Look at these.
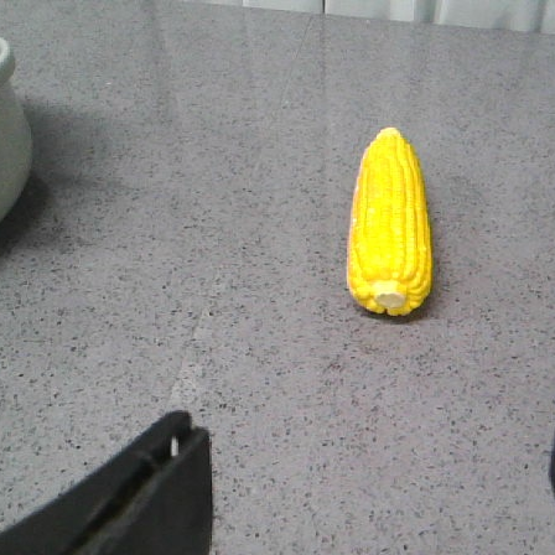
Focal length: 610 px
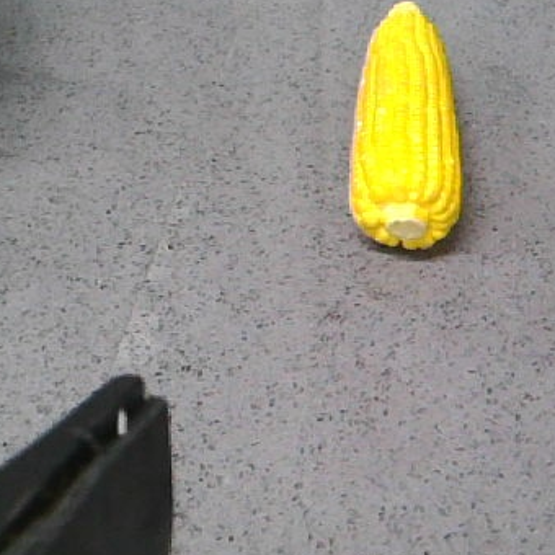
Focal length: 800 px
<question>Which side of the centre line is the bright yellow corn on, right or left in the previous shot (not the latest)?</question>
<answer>right</answer>
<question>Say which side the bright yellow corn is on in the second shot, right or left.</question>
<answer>right</answer>
